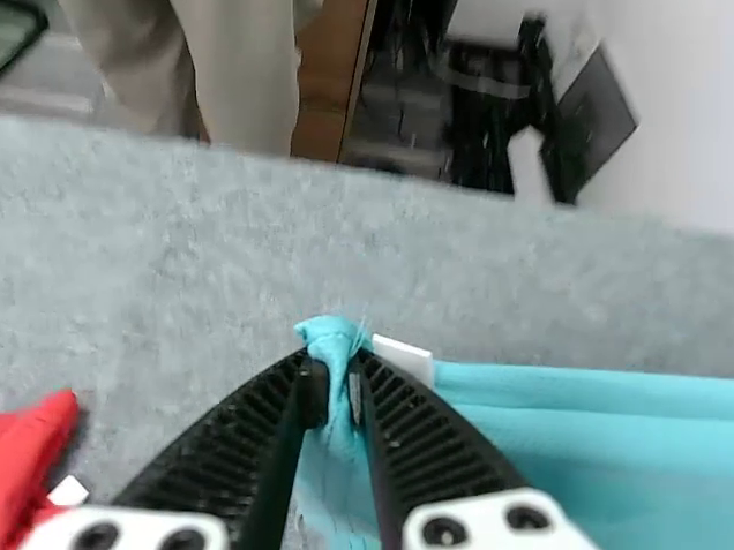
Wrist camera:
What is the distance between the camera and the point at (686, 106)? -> About 81.0 centimeters.
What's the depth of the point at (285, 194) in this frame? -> 40.3 centimeters or so.
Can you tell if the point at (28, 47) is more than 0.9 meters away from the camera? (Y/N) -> Y
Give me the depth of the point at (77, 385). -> The point at (77, 385) sits about 32.3 centimeters away.
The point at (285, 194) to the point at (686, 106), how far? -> 71.0 centimeters
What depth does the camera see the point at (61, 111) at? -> Roughly 118.5 centimeters.
